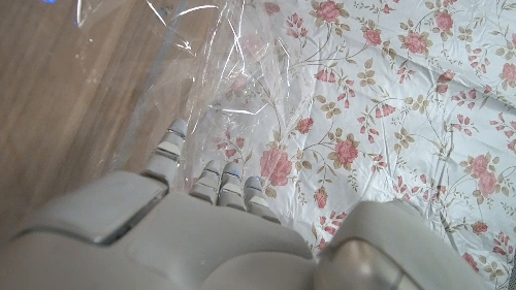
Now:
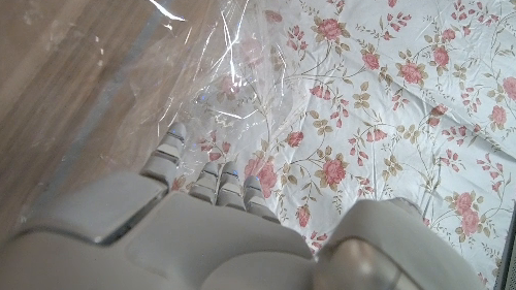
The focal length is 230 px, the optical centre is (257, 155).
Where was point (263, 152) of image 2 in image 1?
[276, 142]
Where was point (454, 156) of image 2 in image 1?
[466, 120]
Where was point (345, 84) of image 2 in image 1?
[348, 64]
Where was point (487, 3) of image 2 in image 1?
out of view
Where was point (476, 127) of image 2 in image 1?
[486, 88]
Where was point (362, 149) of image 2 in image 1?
[372, 126]
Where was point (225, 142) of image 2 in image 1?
[239, 138]
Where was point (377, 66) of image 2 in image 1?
[379, 41]
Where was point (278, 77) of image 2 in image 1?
[282, 68]
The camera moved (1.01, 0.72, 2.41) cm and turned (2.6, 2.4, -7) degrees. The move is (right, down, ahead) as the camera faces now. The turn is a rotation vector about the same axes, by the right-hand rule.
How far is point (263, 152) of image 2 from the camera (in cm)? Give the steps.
Match in image 1: (276, 142)
Lens distortion: small
Corrected for the turn = (276, 142) rotated by (-2.6, -2.4, 7) degrees = (267, 154)
Disparity in x = 267 - 263 = 4 px, too small to triangulate
Estimated depth ~ 53.3 cm
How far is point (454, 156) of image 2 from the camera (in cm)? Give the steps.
Match in image 1: (466, 120)
Lens distortion: small
Corrected for the turn = (466, 120) rotated by (-2.6, -2.4, 7) degrees = (450, 156)
Disparity in x = 450 - 454 = -4 px, too small to triangulate
Estimated depth ~ 60.3 cm
